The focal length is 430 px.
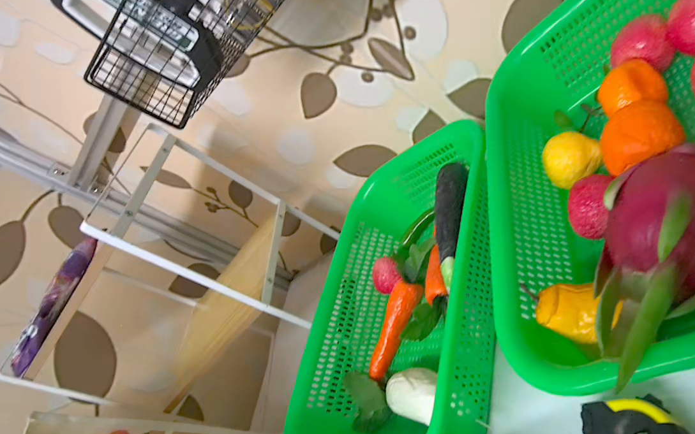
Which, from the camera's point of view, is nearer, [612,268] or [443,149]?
[612,268]

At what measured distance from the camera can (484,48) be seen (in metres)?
0.53

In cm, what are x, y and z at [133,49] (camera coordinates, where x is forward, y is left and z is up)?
(44.7, 18.5, 14.2)

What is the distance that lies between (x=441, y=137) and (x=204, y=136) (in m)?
0.42

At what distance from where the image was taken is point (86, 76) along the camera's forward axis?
18.26 inches

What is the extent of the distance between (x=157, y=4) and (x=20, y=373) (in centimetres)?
49.5

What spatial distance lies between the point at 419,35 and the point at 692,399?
0.47 metres

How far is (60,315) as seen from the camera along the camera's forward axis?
1.936 feet

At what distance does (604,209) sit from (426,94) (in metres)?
0.34

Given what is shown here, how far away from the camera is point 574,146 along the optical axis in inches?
14.91

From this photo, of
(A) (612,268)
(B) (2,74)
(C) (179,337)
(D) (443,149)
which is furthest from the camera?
(C) (179,337)

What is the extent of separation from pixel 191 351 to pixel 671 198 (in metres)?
0.70

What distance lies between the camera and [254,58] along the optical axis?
0.63 m

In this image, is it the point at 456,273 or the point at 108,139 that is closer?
the point at 456,273

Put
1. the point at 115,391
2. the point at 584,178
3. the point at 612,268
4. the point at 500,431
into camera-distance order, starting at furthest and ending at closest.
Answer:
the point at 115,391 → the point at 500,431 → the point at 584,178 → the point at 612,268

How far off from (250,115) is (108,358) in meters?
0.47

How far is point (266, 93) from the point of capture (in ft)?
2.19

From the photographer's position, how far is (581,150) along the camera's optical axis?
1.232 ft

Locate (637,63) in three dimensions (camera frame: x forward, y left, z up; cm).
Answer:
(35.1, -26.8, 13.5)

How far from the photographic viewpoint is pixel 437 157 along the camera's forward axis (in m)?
0.54

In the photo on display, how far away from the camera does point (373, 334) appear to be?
0.59 m

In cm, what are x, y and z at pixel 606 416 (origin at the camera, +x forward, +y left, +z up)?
(26.7, -18.2, -13.2)
